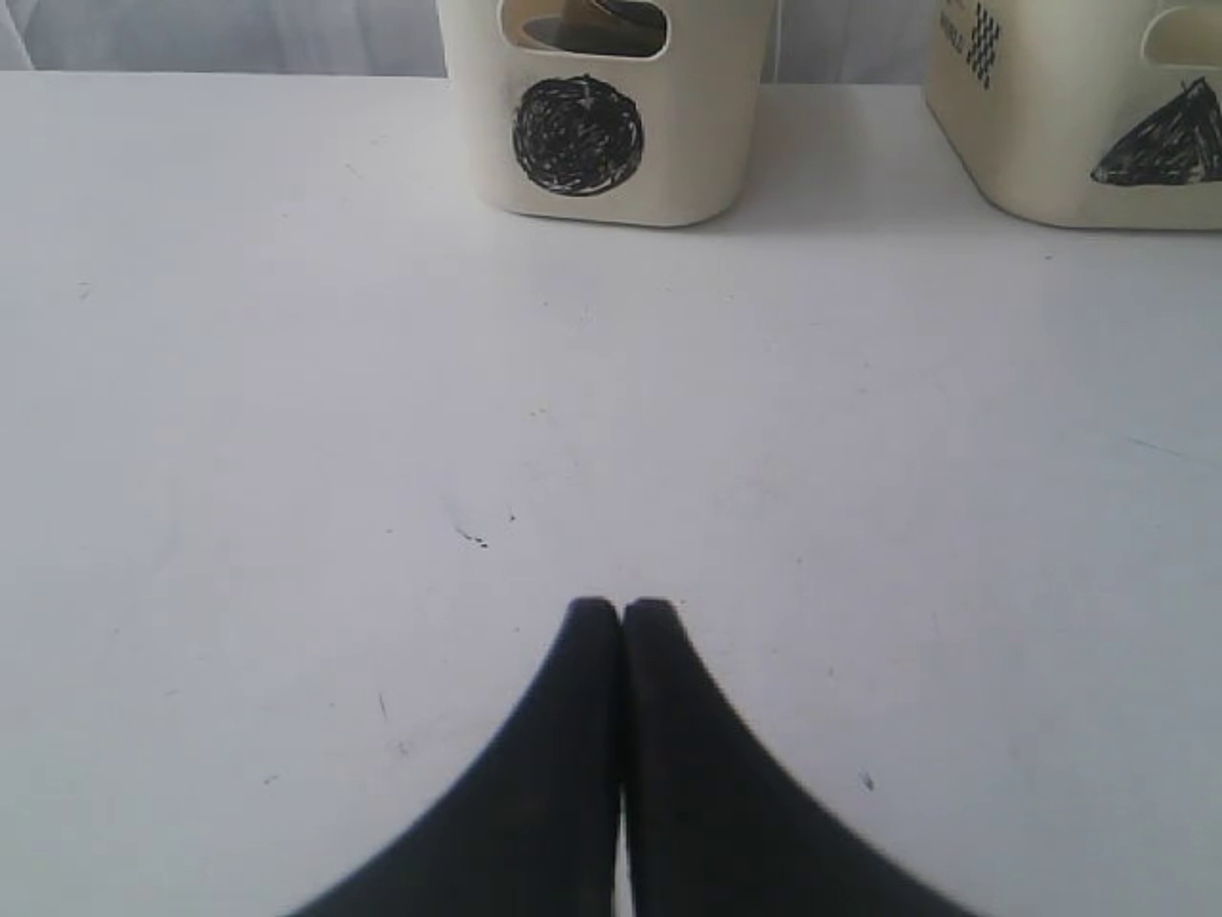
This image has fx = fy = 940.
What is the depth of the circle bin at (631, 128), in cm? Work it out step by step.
True size ≈ 14.7 cm
Opposite edges: (463, 112), (753, 112)
Size in the image = 753 - 463 = 290 px
Depth = focal length * true size / size in the image = 940 * 14.7 / 290 = 47.6 cm
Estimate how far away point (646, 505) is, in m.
0.342
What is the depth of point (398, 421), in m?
0.378
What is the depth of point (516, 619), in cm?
30.0
